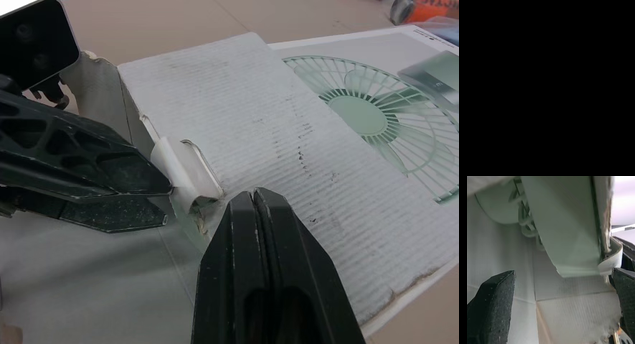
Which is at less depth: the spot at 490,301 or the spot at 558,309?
The spot at 490,301

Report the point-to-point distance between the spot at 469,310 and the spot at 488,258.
Around 0.058 m

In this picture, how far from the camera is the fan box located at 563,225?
Around 0.076 m

